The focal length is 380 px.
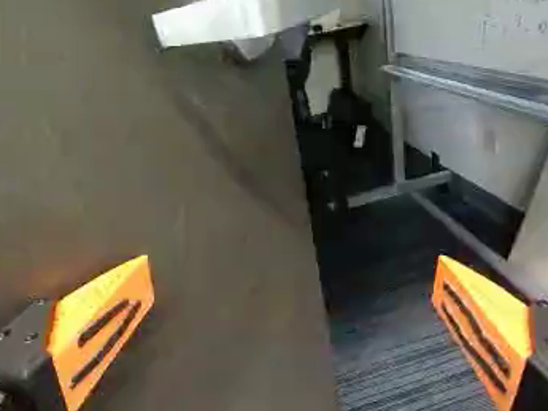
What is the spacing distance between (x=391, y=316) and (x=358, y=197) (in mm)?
721

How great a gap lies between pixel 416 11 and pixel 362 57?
4.395 ft

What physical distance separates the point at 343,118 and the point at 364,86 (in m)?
0.302

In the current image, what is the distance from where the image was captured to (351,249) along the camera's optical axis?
1595 mm

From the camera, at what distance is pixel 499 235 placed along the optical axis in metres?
1.497

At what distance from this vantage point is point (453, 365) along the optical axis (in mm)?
1076

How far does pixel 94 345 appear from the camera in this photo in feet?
0.481

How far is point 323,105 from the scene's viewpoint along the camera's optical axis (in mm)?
3002

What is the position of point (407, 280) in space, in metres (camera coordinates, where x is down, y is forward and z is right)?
(0.270, 1.385, 0.484)

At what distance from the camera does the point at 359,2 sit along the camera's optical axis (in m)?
2.371

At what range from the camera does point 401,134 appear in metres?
1.683

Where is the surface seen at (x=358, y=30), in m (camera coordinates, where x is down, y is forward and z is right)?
(-1.181, 2.480, 0.566)

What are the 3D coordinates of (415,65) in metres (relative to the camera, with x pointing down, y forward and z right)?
(-0.523, 1.377, 0.527)

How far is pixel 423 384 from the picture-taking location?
3.435ft

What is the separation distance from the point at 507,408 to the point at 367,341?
1.152 meters

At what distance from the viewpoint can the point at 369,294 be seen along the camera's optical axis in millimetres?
1361
